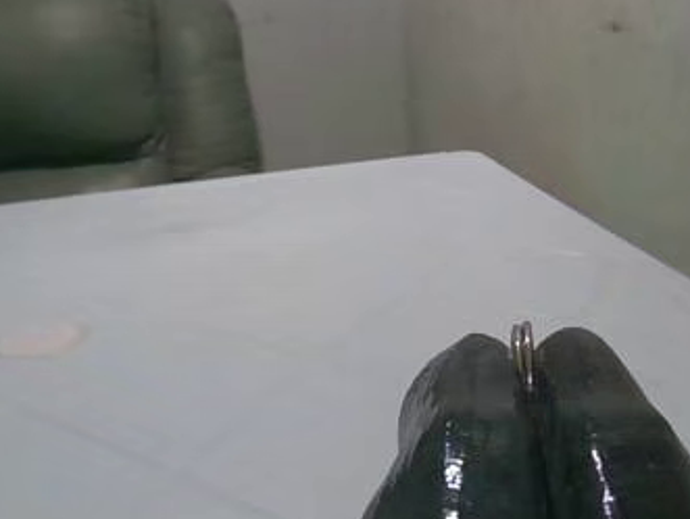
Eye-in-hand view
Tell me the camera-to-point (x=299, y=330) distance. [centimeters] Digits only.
49.1

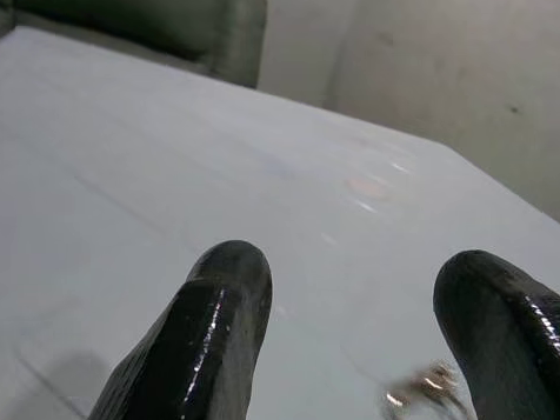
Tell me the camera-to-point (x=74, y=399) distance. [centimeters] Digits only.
17.0

